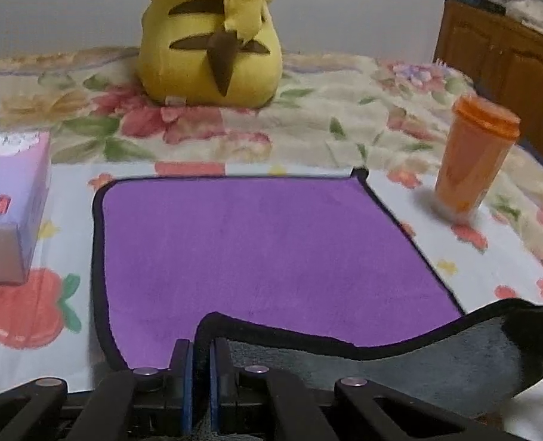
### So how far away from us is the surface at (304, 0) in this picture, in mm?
Approx. 1601 mm.

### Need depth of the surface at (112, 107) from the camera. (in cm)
Approx. 63.5 cm.

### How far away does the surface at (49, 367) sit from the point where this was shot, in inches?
Approx. 9.2 in.

